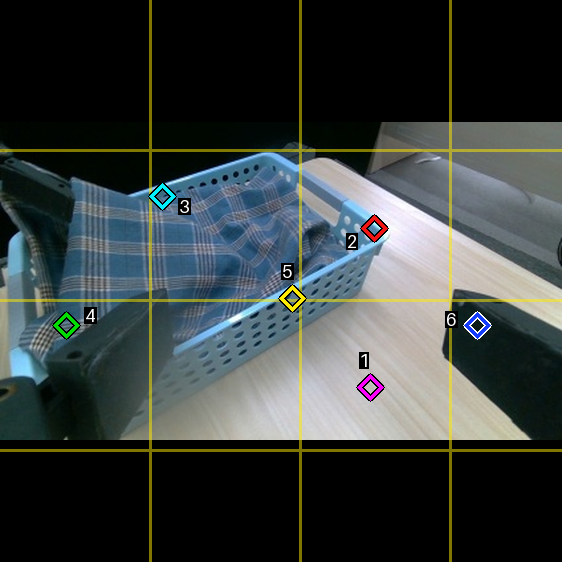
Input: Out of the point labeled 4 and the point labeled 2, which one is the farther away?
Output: the point labeled 2
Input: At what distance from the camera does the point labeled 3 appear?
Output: about 12.8 inches
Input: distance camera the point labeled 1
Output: about 9.8 inches
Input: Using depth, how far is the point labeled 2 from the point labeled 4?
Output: about 9.9 inches
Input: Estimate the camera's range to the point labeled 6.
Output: about 3.1 inches
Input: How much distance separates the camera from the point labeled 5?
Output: about 9.2 inches
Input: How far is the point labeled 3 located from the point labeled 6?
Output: about 12.9 inches
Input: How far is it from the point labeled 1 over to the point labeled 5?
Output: about 4.1 inches
